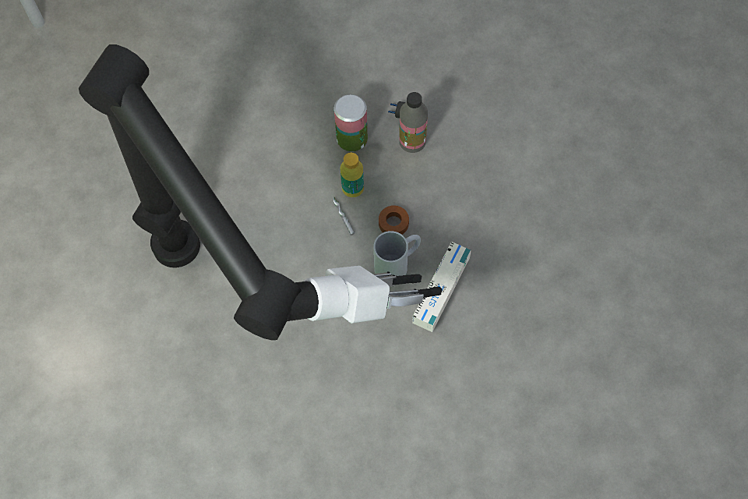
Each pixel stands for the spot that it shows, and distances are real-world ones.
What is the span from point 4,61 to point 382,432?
1.189 meters

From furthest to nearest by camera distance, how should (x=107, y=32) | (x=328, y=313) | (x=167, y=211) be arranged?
(x=107, y=32)
(x=167, y=211)
(x=328, y=313)

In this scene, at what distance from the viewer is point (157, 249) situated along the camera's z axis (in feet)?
6.295

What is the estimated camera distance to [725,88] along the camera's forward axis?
2108 mm

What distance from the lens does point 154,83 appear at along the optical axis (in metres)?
2.133

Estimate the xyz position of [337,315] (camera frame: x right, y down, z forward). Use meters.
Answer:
(-0.055, 0.100, 1.467)

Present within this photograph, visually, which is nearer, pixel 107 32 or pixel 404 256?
pixel 404 256

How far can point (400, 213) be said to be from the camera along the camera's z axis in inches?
77.35

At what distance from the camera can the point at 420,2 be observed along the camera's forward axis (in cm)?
222.0

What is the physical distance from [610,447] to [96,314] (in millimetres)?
1011

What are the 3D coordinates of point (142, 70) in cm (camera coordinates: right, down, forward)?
(-33.9, -26.3, 142.6)

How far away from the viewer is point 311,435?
1.789m

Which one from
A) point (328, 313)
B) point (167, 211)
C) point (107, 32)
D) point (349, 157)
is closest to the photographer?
point (328, 313)

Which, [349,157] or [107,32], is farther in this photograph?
[107,32]

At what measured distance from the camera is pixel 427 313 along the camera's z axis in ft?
6.069

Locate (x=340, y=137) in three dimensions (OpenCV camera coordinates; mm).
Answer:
(-69, -232, 2012)

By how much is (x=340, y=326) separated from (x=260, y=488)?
341 millimetres

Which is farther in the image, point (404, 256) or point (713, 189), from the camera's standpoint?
point (713, 189)

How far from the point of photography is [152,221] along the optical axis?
1.770 meters

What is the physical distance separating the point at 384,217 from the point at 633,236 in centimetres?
50.2

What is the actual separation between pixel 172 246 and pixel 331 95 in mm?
497

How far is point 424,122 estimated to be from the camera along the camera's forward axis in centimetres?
196.1

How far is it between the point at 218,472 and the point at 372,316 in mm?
500
